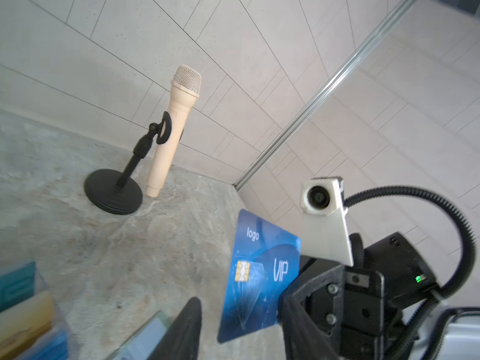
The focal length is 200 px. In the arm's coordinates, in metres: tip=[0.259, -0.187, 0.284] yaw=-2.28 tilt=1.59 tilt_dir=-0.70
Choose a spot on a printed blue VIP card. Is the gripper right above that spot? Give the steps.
Printed blue VIP card: pixel (259, 274)
Going straight down, the gripper lands at: (219, 324)
Offset right in the image ≈ 0.015 m
Offset up in the image ≈ 0.026 m
Image right, in the arm's axes = (cos(yaw), sin(yaw)) = (cos(-2.28), sin(-2.28)) = (-0.651, -0.759)
Image up, in the arm's axes = (-sin(yaw), cos(yaw)) = (0.759, -0.651)
Move = offset right × image right + offset up × image up = 0.015 × (-0.651, -0.759) + 0.026 × (0.759, -0.651) = (0.010, -0.028) m
Goal = tip + move = (0.259, -0.187) + (0.010, -0.028) = (0.269, -0.215) m
Length of the move = √(0.010² + (-0.028)²) = 0.030 m
Lined up (within 0.02 m)? 0.030 ≥ 0.02, so no
